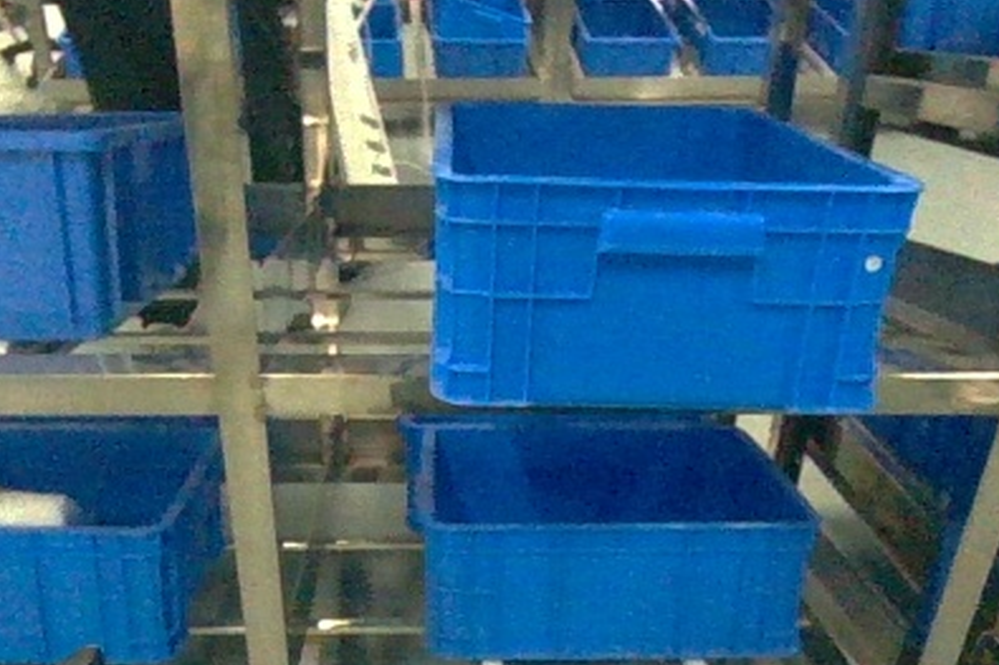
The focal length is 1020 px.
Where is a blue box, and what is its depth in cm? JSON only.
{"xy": [641, 254], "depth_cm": 67.1}
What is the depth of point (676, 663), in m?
1.410
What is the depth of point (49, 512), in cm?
107.6
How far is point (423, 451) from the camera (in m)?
1.305
